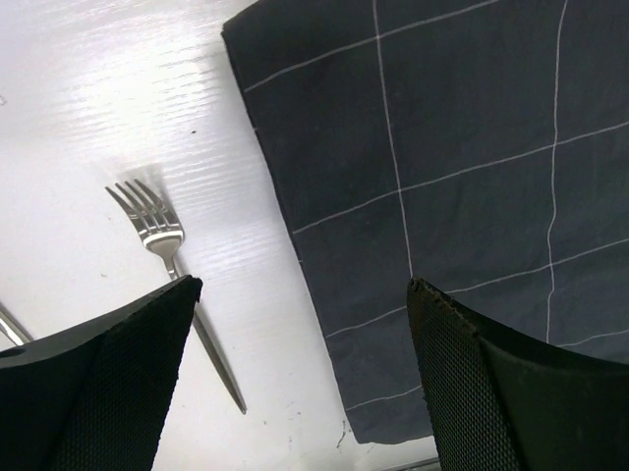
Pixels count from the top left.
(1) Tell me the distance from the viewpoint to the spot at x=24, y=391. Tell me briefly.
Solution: About 6.3 centimetres.
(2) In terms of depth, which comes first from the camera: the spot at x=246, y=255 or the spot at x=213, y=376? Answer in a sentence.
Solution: I'd say the spot at x=246, y=255.
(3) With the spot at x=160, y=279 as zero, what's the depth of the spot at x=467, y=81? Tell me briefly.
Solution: Approximately -4.9 centimetres.
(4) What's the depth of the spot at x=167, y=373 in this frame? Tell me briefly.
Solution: About 12.2 centimetres.
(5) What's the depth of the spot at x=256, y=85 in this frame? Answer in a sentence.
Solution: The spot at x=256, y=85 sits about 19.5 centimetres away.
